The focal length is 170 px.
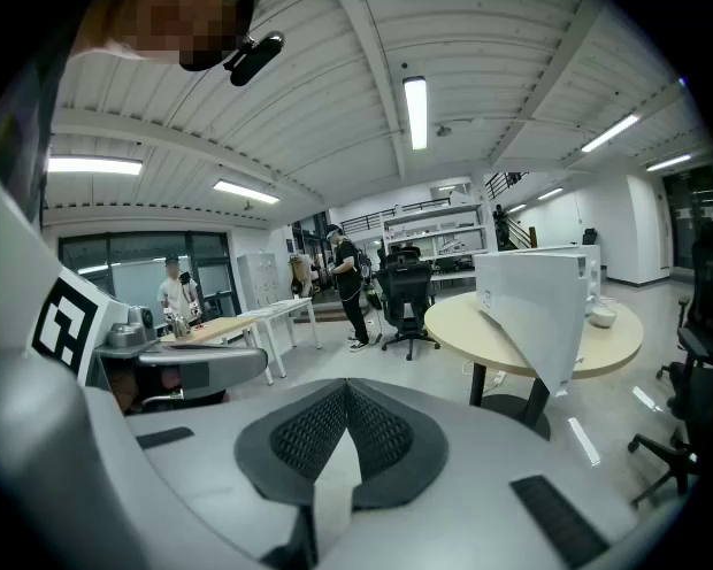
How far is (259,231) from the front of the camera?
424.4cm

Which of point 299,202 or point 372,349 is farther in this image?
point 299,202

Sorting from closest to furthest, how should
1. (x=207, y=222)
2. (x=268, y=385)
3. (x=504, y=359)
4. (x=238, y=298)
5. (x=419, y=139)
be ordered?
(x=504, y=359) → (x=268, y=385) → (x=419, y=139) → (x=207, y=222) → (x=238, y=298)

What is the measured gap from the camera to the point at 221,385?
10.4 centimetres

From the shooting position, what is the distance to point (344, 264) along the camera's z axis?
206.8 centimetres

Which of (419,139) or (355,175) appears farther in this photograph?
(355,175)

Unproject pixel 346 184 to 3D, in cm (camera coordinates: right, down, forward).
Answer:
(-19.9, -220.1, 353.8)

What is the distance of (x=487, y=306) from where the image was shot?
23.88 inches

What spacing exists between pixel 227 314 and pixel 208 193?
2.647 metres

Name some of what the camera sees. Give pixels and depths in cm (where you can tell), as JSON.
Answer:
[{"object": "small pale dish", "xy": [602, 318]}, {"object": "round bench", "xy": [467, 328], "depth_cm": 57.2}, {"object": "white partition", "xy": [536, 300]}]

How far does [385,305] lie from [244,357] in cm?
181.3

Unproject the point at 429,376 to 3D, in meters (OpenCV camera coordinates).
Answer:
(0.643, 0.789, 1.355)

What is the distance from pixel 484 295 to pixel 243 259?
4.222 meters

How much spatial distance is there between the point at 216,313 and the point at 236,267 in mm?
1150

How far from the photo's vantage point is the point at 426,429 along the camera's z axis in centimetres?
5.3

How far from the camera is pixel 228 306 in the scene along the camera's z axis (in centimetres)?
354.8

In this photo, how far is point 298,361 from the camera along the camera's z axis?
2001mm

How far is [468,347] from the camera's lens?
44.5 centimetres
